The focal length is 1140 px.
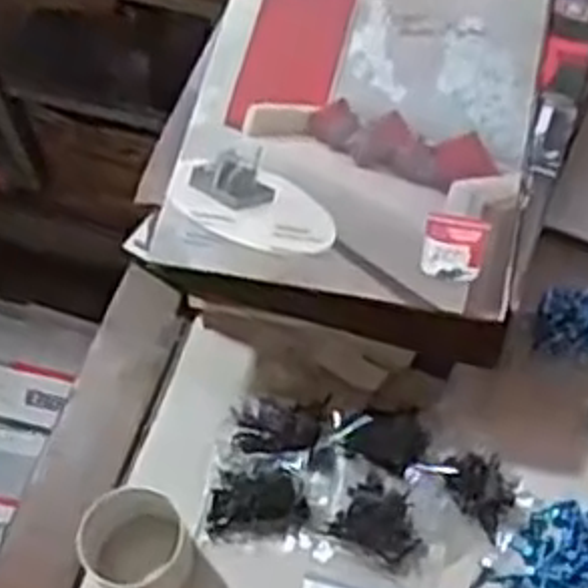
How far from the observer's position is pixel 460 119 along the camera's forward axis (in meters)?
0.713

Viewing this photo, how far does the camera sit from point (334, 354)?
716 mm

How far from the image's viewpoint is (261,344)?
2.387 feet

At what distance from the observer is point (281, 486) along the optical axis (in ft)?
2.315

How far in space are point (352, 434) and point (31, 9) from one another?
29.40 inches

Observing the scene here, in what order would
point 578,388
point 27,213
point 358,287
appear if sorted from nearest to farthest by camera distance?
point 358,287 → point 578,388 → point 27,213

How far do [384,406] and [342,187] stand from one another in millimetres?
146

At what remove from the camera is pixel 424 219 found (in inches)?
26.78

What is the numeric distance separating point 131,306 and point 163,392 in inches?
2.74

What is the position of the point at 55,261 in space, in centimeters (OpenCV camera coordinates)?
(-30.1, -4.0, 146.7)

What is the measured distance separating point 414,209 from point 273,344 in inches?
4.85

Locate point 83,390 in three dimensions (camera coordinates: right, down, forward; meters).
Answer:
(-0.141, 0.065, 0.772)

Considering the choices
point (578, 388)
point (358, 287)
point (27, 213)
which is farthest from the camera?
point (27, 213)

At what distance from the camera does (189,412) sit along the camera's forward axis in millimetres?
745

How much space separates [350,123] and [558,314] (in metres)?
0.185

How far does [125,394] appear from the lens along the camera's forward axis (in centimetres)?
76.0

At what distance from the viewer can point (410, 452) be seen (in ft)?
2.312

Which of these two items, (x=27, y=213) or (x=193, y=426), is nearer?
(x=193, y=426)

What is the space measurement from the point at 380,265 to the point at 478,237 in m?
0.061

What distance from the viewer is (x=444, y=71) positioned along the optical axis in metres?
0.734

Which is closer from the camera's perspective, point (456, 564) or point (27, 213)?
point (456, 564)

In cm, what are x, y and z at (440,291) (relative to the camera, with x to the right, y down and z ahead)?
(8.4, -0.1, 64.7)
